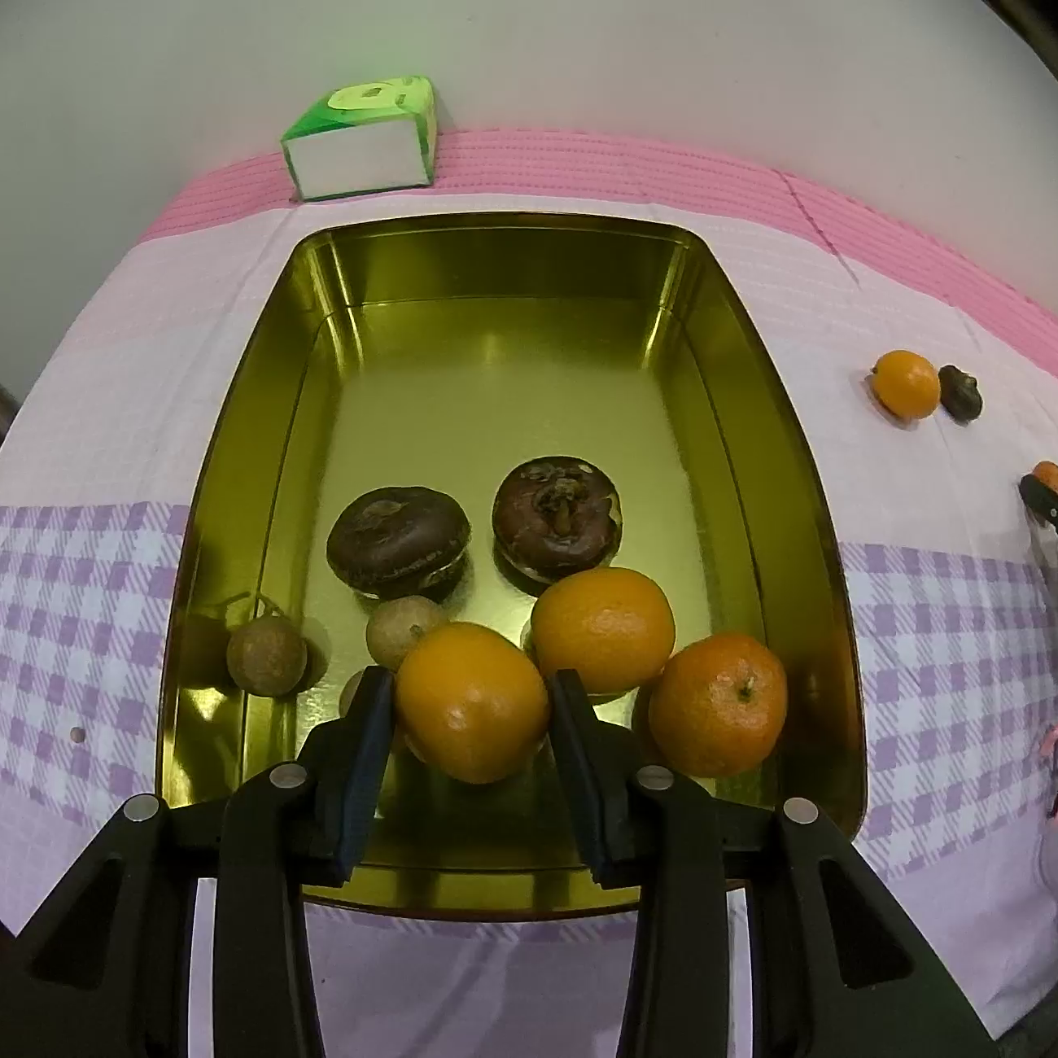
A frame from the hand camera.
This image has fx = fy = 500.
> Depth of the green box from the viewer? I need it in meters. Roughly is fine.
approximately 0.24 metres
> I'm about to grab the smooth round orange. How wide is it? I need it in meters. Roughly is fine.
approximately 0.04 metres
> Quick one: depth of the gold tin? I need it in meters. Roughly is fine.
approximately 0.12 metres
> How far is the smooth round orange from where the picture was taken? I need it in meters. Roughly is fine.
approximately 0.10 metres
